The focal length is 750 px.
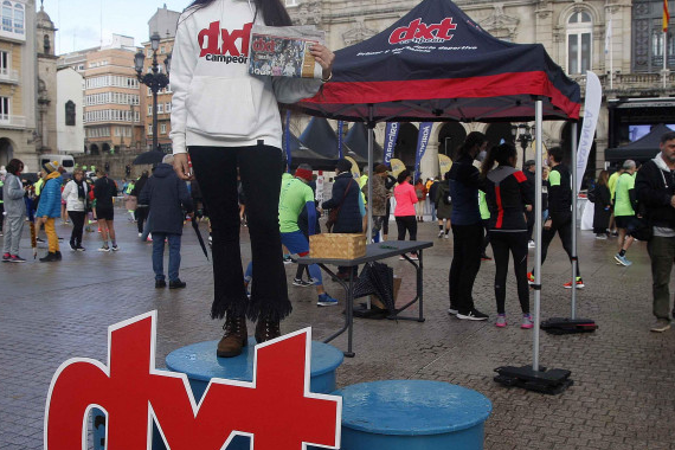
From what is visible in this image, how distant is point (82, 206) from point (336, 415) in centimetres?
1607

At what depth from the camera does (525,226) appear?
26.0 ft

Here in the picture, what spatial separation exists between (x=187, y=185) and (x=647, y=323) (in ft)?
24.4

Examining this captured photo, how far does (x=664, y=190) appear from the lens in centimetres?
783

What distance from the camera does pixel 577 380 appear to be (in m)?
5.75

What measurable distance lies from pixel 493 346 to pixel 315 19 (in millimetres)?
43733

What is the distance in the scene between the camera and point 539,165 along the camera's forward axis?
214 inches

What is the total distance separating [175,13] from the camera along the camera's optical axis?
74.0m

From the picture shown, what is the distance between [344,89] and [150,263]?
8.83 meters

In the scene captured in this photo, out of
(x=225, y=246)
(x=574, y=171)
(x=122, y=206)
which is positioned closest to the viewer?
(x=225, y=246)

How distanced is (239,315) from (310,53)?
136 cm

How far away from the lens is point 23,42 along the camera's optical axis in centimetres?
5345

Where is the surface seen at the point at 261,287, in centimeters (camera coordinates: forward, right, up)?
(384, -40, -32)

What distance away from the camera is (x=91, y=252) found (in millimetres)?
16831

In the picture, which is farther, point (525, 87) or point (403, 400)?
point (525, 87)

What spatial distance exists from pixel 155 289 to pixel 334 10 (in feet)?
132

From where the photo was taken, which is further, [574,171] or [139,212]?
[139,212]

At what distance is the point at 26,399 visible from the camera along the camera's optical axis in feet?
16.5

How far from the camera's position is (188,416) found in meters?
2.66

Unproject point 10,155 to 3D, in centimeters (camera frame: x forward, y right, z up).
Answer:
(5408, -2403, 508)

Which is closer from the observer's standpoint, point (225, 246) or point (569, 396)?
point (225, 246)

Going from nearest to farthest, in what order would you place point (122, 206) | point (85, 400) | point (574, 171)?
point (85, 400)
point (574, 171)
point (122, 206)

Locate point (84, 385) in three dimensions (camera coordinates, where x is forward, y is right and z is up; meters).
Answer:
(2.88, -1.00, -0.63)
